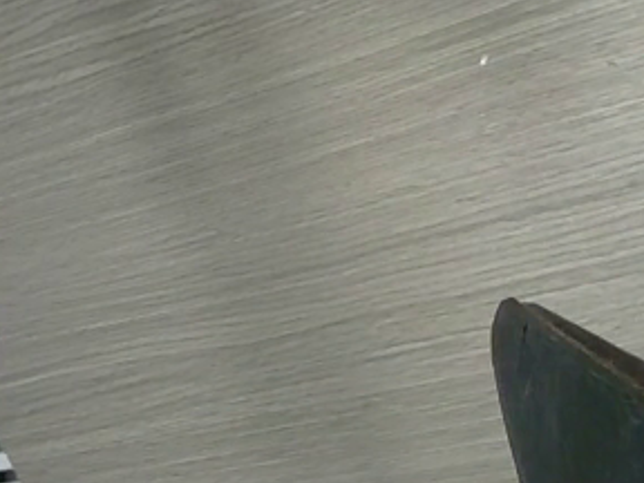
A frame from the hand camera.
Query: Let me know the depth of the spot at pixel (374, 30).
Result: 0.295 meters
Query: Say how far the spot at pixel (271, 379) is from the spot at pixel (414, 260).
Result: 0.082 meters
Query: Which is closer to where the photo was taken from, the spot at pixel (164, 278) or the spot at pixel (602, 150)?
Result: the spot at pixel (602, 150)
Query: How far away does the spot at pixel (92, 45) sit from the point where this was shot?
Result: 0.321 meters
Query: camera to the spot at pixel (271, 379) distance pls
Result: 0.363 meters
Query: need distance the spot at pixel (164, 278) to the spot at pixel (92, 45)
Result: 0.097 meters
Query: depth of the spot at pixel (296, 97)
Result: 0.311 meters
